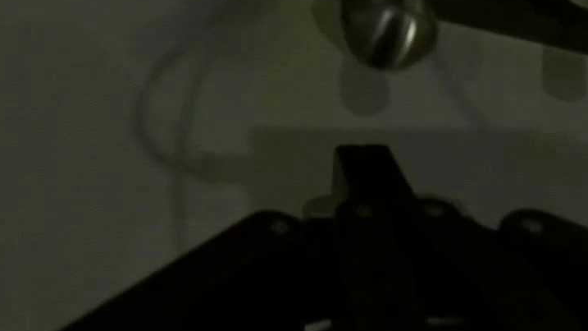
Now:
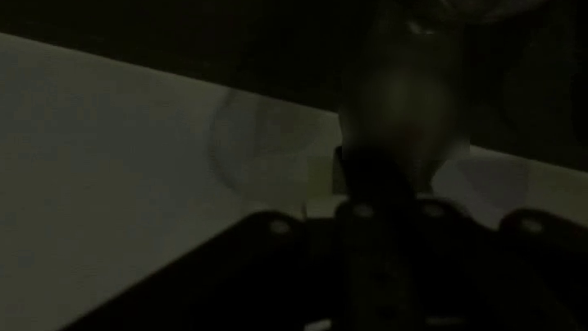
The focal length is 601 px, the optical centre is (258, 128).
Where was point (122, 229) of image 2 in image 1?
[74, 98]
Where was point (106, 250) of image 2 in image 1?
[57, 118]
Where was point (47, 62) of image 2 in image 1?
out of view
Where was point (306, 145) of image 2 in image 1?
[264, 17]
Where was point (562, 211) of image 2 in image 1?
[513, 79]
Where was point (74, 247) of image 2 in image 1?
[23, 116]
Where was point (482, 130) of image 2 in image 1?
[439, 0]
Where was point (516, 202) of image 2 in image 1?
[470, 71]
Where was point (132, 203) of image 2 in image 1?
[84, 73]
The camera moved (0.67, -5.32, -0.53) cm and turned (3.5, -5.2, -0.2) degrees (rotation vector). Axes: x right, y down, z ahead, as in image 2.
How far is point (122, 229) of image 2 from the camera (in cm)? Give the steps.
Same point in image 1: (74, 98)
Lens distortion: small
Corrected for the turn = (74, 98) rotated by (-3.5, 5.2, 0.2) degrees = (132, 134)
Shift in y = 134 − 229 = -95 px
Pixels from centre = 134 − 128 = 6 px
Depth = (focal length × move down − pixels from centre × move ahead) ÷ shift = (601 × (-5.32) − 6 × (-0.53)) ÷ (-95) = (-3197.32 − (-3.18)) ÷ (-95) = -3194.14 ÷ (-95) = 33.6 cm
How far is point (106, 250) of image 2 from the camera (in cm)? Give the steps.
Same point in image 1: (57, 118)
Lens distortion: small
Corrected for the turn = (57, 118) rotated by (-3.5, 5.2, 0.2) degrees = (116, 154)
Shift in y = 154 − 250 = -96 px
Pixels from centre = 154 − 128 = 26 px
Depth = (focal length × move down − pixels from centre × move ahead) ÷ shift = (601 × (-5.32) − 26 × (-0.53)) ÷ (-96) = (-3197.32 − (-13.78)) ÷ (-96) = -3183.54 ÷ (-96) = 33.2 cm
